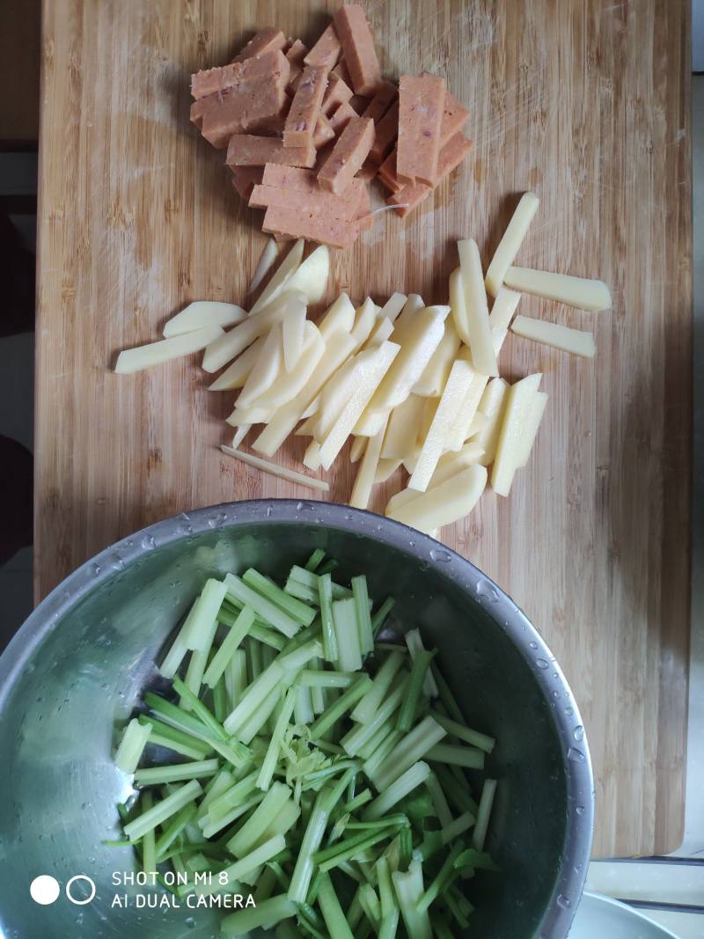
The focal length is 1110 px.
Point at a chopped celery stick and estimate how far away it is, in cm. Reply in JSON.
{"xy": [276, 741], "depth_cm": 47.4}
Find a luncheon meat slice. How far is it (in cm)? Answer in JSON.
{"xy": [419, 127], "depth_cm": 48.9}
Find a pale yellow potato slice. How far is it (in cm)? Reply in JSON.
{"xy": [442, 423], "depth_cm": 49.3}
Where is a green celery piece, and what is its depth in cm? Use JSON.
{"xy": [327, 618], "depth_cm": 47.5}
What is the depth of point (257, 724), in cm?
48.0
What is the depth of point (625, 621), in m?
0.511
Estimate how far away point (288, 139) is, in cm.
48.6
